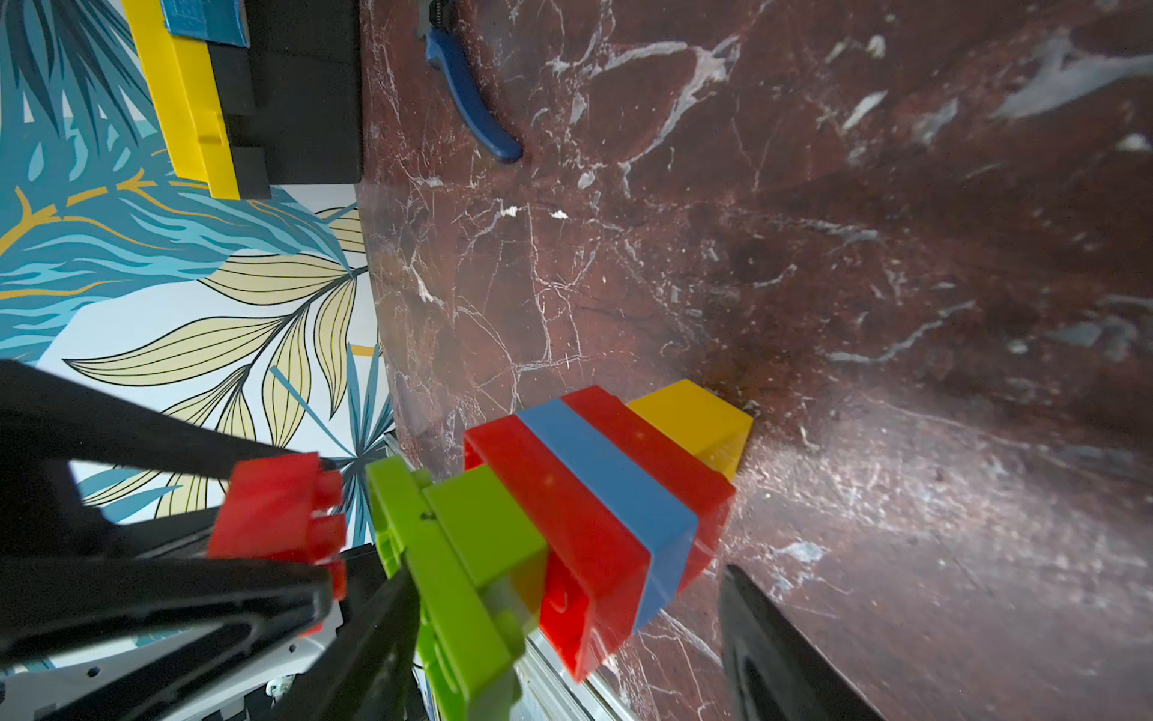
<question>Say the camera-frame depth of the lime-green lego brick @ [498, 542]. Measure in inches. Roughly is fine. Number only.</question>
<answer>4</answer>
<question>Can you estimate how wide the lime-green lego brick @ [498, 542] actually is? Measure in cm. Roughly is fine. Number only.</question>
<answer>2</answer>
